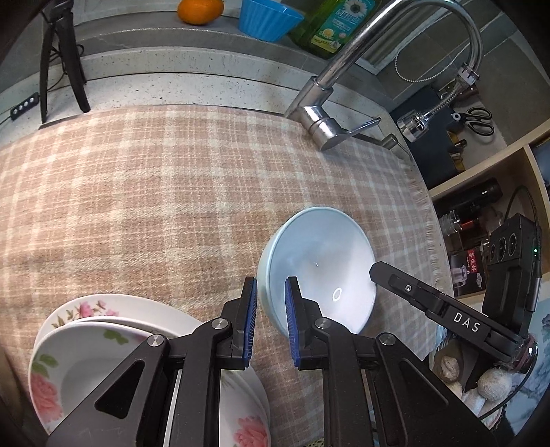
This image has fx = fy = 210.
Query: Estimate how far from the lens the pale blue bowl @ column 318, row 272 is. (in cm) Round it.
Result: 16 centimetres
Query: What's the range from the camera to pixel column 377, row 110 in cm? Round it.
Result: 47 centimetres
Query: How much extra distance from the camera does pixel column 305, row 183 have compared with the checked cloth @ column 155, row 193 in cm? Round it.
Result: 8 centimetres
